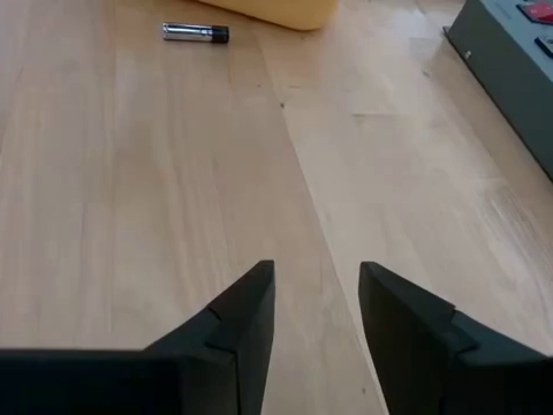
Give me the in-plane correction for aiming the gripper at the grey power strip at [547, 68].
Answer: Right: 170 mm / up: 57 mm.
Tell me the sideways offset of the battery at [175, 30] relative to the end effector.
Answer: Left: 81 mm.
Suppose you drive the end effector forward by 100 mm. Would you still come up short of the grey power strip at [547, 68]? (yes/no)
Answer: Yes.
Estimate the distance between the camera and the battery at [175, 30].
Answer: 239 mm.
For pointing straight at the battery at [175, 30], is the needed shift up or down in the camera frame?
Answer: Up.
